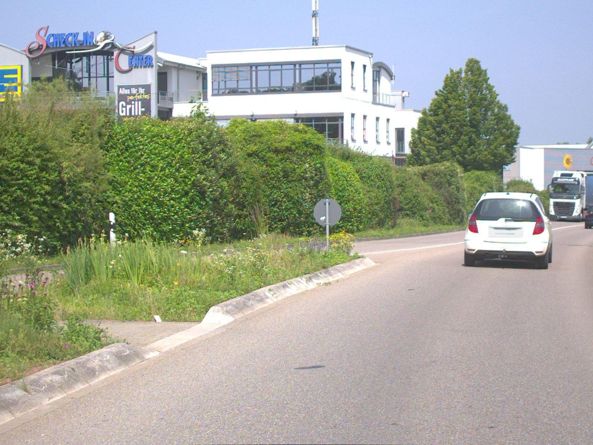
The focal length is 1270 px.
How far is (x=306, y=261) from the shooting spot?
71.8 feet

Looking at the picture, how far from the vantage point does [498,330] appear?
14237 mm

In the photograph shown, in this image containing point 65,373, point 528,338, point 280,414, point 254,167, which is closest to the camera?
point 280,414

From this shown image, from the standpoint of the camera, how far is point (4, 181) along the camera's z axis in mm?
26727

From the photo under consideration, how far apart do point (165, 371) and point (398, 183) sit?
141ft

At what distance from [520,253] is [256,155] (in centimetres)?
1695

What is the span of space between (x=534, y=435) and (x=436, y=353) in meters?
3.93

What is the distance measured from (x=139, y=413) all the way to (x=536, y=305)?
925 cm

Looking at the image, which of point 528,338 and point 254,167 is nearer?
point 528,338

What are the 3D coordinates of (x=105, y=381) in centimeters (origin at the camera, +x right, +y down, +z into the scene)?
(-159, 131, 1058)

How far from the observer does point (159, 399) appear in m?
9.49

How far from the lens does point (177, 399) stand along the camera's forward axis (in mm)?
9550

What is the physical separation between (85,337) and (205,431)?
3603 millimetres

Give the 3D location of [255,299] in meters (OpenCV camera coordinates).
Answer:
(-0.53, 0.99, 16.46)

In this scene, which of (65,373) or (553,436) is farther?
(65,373)

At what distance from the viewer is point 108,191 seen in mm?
30961

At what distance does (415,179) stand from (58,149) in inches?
1365

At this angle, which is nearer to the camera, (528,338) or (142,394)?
(142,394)

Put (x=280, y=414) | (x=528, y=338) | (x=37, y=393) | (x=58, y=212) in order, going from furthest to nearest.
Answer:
(x=58, y=212), (x=528, y=338), (x=37, y=393), (x=280, y=414)

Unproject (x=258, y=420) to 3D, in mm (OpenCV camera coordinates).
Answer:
(-259, 1350, 8727)

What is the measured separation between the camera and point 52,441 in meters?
8.07

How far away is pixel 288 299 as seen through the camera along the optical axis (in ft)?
56.9

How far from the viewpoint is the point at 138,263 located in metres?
17.5
